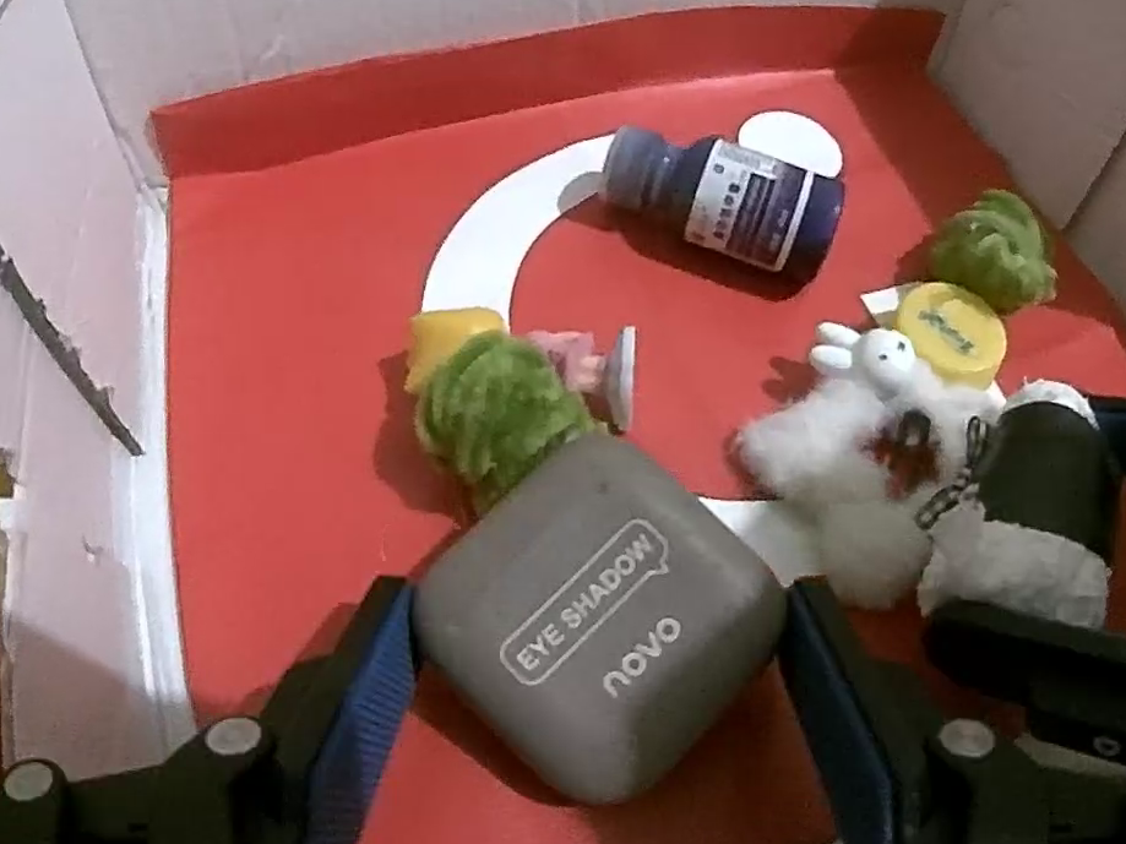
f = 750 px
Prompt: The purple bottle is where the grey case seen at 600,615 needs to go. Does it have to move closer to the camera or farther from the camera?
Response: Farther

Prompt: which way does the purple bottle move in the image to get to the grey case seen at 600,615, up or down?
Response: Down

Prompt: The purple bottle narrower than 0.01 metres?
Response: No

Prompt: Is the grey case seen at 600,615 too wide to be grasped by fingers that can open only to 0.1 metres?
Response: No

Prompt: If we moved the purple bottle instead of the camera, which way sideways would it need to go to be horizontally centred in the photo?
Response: Left

